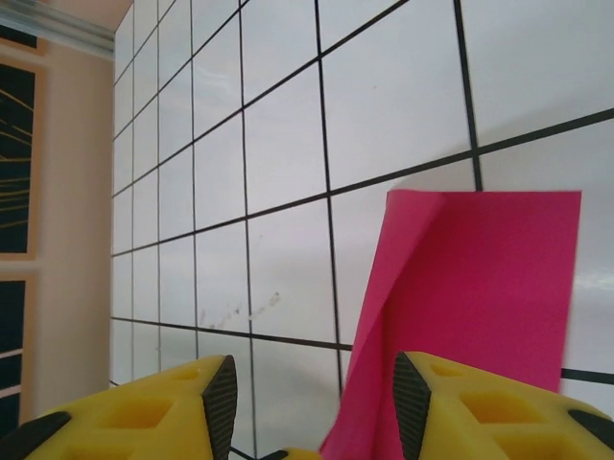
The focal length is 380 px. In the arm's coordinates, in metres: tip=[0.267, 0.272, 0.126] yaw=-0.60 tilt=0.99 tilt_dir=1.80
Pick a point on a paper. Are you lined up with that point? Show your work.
Paper: pixel (470, 287)
Spot straight below the gripper: (507, 329)
Gap right in the image ≈ -0.014 m
Gap up in the image ≈ 0.019 m
Image right, in the arm's axes = (cos(yaw), sin(yaw)) = (cos(-0.60), sin(-0.60)) = (0.825, -0.565)
Image up, in the arm's axes = (-sin(yaw), cos(yaw)) = (0.565, 0.825)
Move = gap right × image right + gap up × image up = -0.014 × (0.825, -0.565) + 0.019 × (0.565, 0.825) = (-0.001, 0.024) m
New position = tip + move = (0.267, 0.272) + (-0.001, 0.024) = (0.266, 0.296) m
Length of the move = √((-0.001)² + 0.024²) = 0.024 m
Lined up (within 0.02 m)? 0.024 ≥ 0.02, so no
